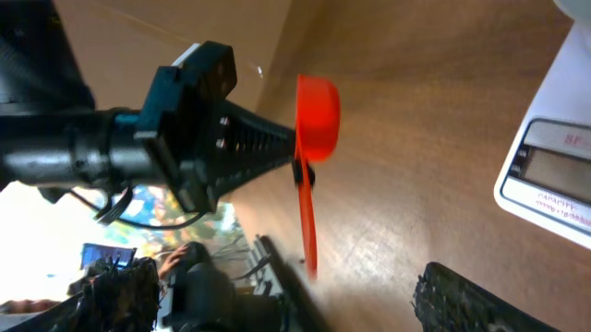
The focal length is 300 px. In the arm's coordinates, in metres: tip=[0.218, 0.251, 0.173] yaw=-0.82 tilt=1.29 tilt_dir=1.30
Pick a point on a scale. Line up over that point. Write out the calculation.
Scale: pixel (542, 187)
Spot straight below the gripper: (577, 306)
Gap right in the picture: about 0.016 m (as if seen from straight overhead; perspective puts the point's pixel left of the landing spot)
Gap up in the picture: about 0.064 m
Picture right, in the arm's axes = (cos(yaw), sin(yaw)) = (cos(-0.82), sin(-0.82)) = (0.682, -0.731)
Picture up, in the arm's axes = (-sin(yaw), cos(yaw)) = (0.731, 0.682)
Move = gap right * picture right + gap up * picture up = 0.016 * (0.682, -0.731) + 0.064 * (0.731, 0.682) = (0.058, 0.032) m
Target = tip + move = (0.218, 0.251) + (0.058, 0.032) = (0.276, 0.283) m
Length of the move = sqrt(0.058^2 + 0.032^2) = 0.066 m
Already lined up (within 0.02 m)? 0.066 >= 0.02, so no
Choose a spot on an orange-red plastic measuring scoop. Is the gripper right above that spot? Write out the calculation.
Orange-red plastic measuring scoop: pixel (319, 105)
Spot straight below the gripper: (577, 306)
Gap right in the picture: about -0.025 m
Gap up in the picture: about 0.104 m
Picture right, in the arm's axes = (cos(yaw), sin(yaw)) = (cos(-0.82), sin(-0.82)) = (0.682, -0.731)
Picture up, in the arm's axes = (-sin(yaw), cos(yaw)) = (0.731, 0.682)
Move = gap right * picture right + gap up * picture up = -0.025 * (0.682, -0.731) + 0.104 * (0.731, 0.682) = (0.059, 0.089) m
Target = tip + move = (0.218, 0.251) + (0.059, 0.089) = (0.277, 0.340) m
Length of the move = sqrt(0.059^2 + 0.089^2) = 0.107 m
Lined up (within 0.02 m)? 0.107 >= 0.02, so no
